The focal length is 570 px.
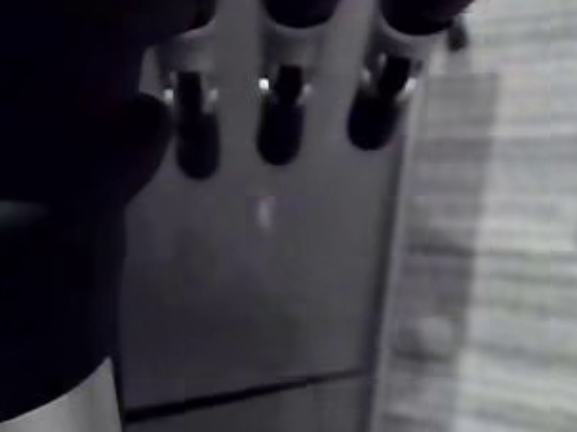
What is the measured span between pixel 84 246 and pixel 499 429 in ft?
1.898

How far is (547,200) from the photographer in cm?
55.9

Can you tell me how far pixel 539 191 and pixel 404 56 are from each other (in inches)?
19.75

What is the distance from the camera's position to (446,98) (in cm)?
63.1

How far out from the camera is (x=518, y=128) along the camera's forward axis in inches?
23.04

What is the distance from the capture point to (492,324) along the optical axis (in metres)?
0.570

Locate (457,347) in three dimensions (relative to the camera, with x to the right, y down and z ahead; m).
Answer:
(0.175, 0.136, 0.585)

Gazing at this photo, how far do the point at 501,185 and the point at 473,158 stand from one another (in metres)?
0.042

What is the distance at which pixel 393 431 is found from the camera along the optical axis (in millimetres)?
609

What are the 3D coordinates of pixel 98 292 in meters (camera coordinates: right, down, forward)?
(-0.022, 0.009, 0.066)

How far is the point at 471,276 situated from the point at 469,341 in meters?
0.066

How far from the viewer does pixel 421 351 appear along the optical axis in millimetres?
604

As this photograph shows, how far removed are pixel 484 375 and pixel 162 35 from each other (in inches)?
22.73

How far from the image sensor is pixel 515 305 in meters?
0.560

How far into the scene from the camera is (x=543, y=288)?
549 millimetres

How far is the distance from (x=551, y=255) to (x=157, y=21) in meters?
0.563

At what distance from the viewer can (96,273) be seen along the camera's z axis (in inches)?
2.56

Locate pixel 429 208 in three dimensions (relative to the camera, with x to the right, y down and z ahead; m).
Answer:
(0.153, -0.008, 0.623)
